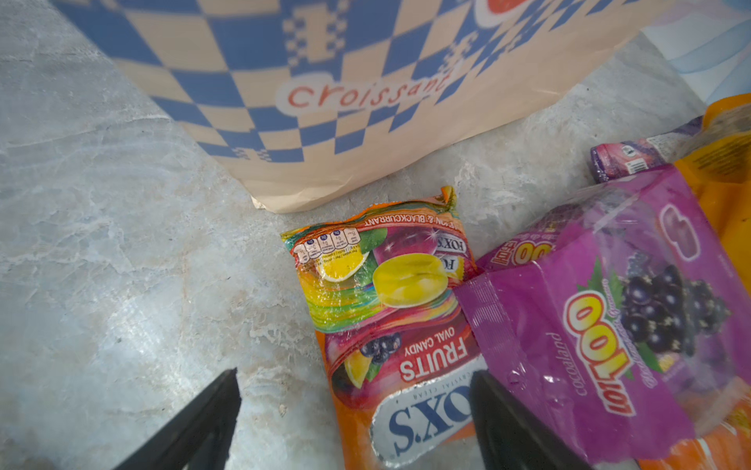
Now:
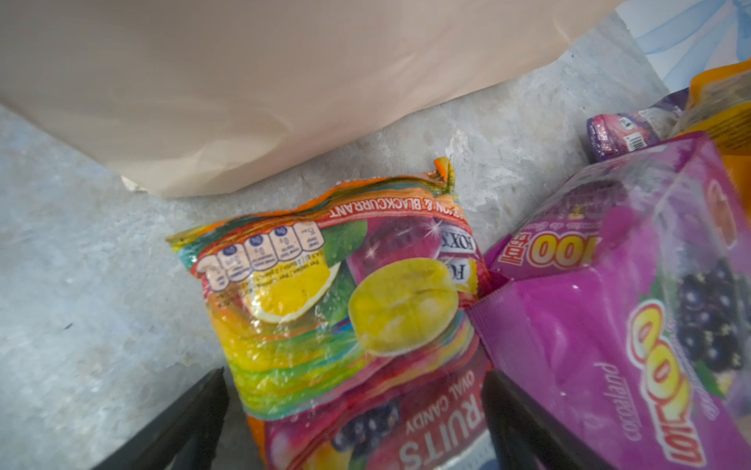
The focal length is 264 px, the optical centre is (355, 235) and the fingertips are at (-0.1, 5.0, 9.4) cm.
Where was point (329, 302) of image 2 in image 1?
[362, 273]
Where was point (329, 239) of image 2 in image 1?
[363, 238]
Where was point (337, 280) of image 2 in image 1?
[367, 261]
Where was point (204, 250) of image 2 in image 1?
[297, 241]
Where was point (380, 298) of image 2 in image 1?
[392, 274]
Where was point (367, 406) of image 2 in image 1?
[381, 334]
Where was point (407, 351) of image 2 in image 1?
[407, 307]
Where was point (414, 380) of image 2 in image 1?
[411, 324]
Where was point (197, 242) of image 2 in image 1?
[293, 237]
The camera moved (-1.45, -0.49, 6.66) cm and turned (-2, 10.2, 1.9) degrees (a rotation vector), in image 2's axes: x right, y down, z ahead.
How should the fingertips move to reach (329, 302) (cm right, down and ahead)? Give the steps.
Match in image 1: (362, 273)
Lens distortion: small
Without the rotation = (362, 273) rotated by (2, -10.2, -1.9) degrees = (316, 265)
Shift in y = 265 − 302 = -37 px
Pixels from centre = 265 − 235 = 30 px
Depth = (focal length × move down − pixels from centre × move ahead) ÷ shift = (264 × (-0.49) − 30 × 6.66) ÷ (-37) = (-129.36 − 199.8) ÷ (-37) = -329.16 ÷ (-37) = 8.9 cm
Right of the camera ≈ -0.9 cm
Down from the camera ≈ 2.1 cm
Offset = (right, down, depth) − fingertips = (-0.9, 2.1, 8.9) − (-0.1, 5.0, 9.4) = (-0.8, -2.9, -0.5) cm
Between the fingers? no
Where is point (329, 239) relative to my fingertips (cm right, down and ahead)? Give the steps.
Match in image 1: (363, 238)
Lens distortion: small
Without the rotation = (363, 238) rotated by (2, -10.2, -1.9) degrees = (316, 229)
Shift in x = 316 − 329 = -13 px
Pixels from centre = 316 − 355 = -39 px
Depth = (focal length × move right − pixels from centre × move ahead) ÷ shift = (264 × (-1.45) − (-39) × 6.66) ÷ (-13) = (-382.8 − (-259.74)) ÷ (-13) = -123.06 ÷ (-13) = 9.5 cm
Right of the camera = (x − centre x) × depth ÷ focal length = (329 − 355) × 9.5 ÷ 264 = -0.9 cm
Down from the camera = (y − centre y) × depth ÷ focal length = (239 − 235) × 9.5 ÷ 264 = 0.1 cm
Offset = (right, down, depth) − fingertips = (-0.9, 0.1, 9.5) − (-0.1, 5.0, 9.4) = (-0.8, -4.9, 0.1) cm
Between the fingers? no
